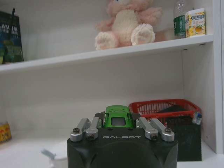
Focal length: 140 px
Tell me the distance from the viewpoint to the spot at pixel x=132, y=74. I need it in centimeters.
Approximately 63.7 cm.

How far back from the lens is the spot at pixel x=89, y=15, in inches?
Approximately 24.6 in.

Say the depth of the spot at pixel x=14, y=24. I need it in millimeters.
Approximately 658 mm.

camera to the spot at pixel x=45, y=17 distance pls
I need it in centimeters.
Approximately 66.0 cm.

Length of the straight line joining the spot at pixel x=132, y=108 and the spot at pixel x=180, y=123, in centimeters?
Approximately 23.7 cm.

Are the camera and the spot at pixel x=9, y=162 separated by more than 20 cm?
Yes.

